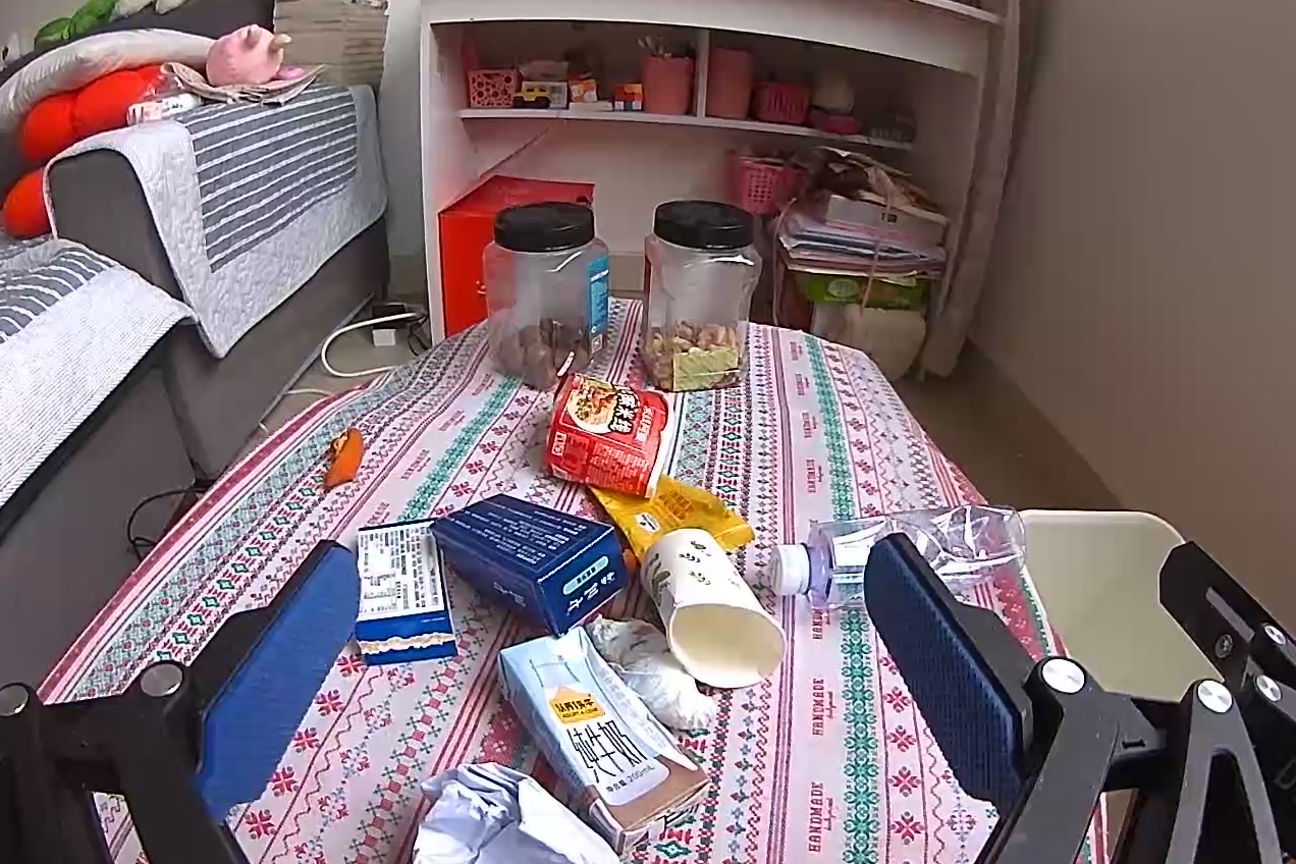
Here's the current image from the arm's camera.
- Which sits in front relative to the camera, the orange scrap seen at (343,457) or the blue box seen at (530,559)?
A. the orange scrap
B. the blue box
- B
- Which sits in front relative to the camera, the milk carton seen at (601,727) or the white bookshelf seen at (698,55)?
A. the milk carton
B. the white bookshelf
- A
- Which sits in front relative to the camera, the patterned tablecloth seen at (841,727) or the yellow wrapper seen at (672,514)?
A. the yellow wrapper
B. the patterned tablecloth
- B
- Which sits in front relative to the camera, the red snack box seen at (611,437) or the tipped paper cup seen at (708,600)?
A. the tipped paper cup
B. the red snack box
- A
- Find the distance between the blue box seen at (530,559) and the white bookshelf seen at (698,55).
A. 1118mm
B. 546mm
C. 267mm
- A
